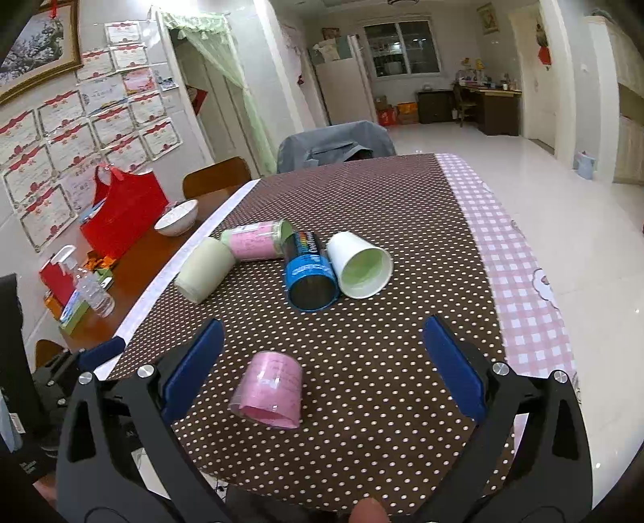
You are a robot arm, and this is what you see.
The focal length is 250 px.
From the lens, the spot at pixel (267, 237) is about 402 millimeters away.
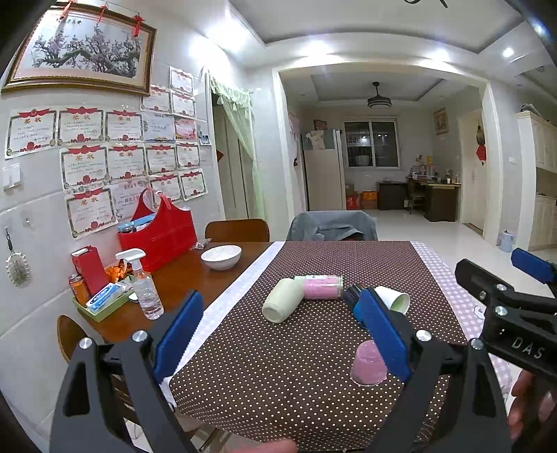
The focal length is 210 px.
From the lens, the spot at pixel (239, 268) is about 830 millimeters away.
